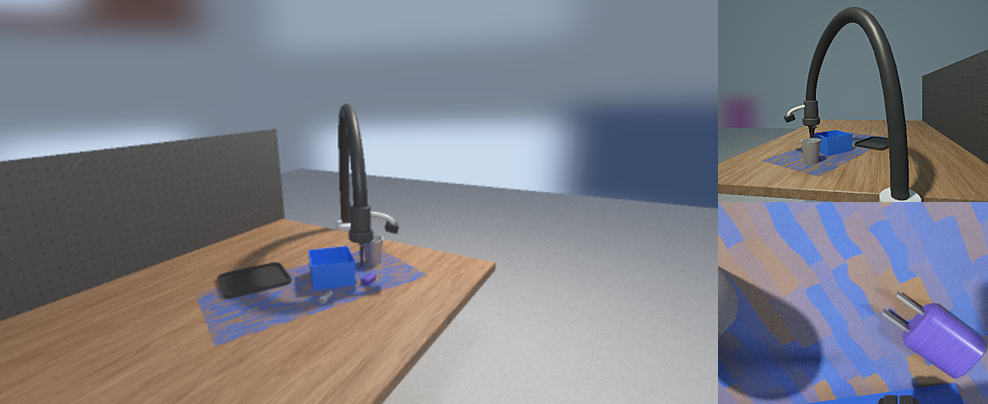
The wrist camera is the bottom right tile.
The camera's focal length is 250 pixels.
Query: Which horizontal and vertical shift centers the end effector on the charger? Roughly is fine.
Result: 2 cm right, 2 cm up.
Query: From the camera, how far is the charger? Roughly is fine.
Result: 13 cm.
